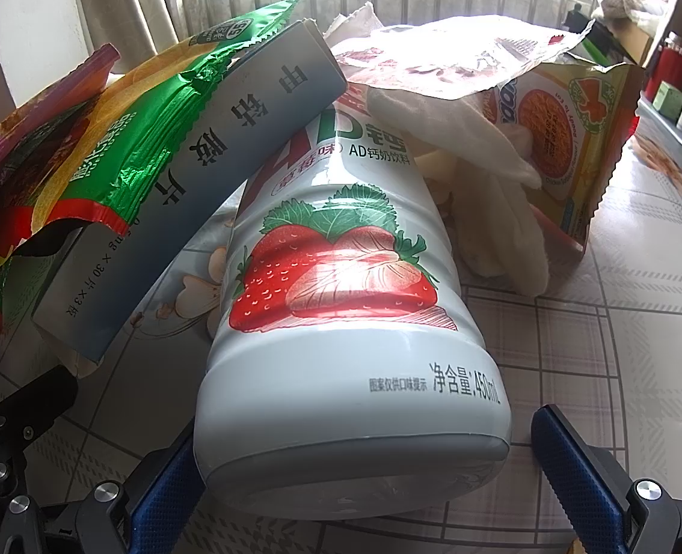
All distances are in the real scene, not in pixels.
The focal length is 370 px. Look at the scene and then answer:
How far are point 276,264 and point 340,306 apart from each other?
20 millimetres

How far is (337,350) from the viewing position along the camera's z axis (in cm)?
5.8

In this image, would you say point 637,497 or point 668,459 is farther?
point 668,459

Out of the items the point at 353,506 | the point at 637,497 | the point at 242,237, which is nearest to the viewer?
the point at 637,497

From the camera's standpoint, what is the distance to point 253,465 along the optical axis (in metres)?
0.053

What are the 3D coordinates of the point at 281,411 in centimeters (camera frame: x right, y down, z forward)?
(-1.0, 2.0, 5.4)

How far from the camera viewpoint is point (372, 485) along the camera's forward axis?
0.061m

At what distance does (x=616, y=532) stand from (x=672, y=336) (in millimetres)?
119

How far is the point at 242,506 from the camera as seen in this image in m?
0.067

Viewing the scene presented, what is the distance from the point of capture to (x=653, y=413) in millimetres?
99

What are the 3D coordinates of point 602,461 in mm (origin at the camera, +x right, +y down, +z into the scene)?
(64, 44, 66)

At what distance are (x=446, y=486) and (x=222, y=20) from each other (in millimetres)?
2272

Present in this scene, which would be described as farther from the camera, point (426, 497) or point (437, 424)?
point (426, 497)

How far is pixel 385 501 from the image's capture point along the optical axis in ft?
0.235

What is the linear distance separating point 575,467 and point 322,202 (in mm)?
92

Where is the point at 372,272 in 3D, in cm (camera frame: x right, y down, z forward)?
(0.6, -0.1, 7.2)

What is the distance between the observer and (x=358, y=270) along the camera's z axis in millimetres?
72

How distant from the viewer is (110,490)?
5.8cm

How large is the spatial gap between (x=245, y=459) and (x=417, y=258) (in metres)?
0.053

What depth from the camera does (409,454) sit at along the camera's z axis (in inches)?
1.98

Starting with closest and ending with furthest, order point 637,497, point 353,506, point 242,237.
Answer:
point 637,497
point 353,506
point 242,237

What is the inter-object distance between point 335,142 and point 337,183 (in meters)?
0.025
